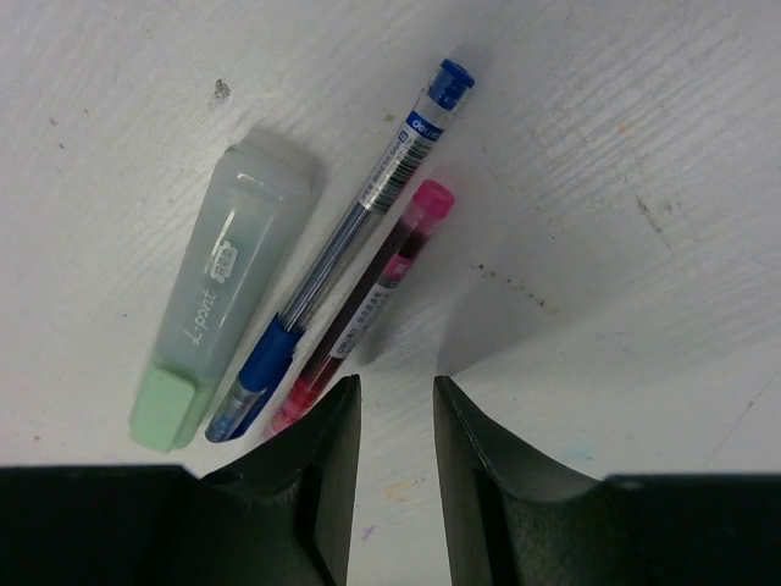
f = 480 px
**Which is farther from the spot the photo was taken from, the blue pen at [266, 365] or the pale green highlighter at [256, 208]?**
The blue pen

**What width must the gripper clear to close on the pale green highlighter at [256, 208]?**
2.3 cm

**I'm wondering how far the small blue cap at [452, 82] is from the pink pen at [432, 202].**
2.8 cm

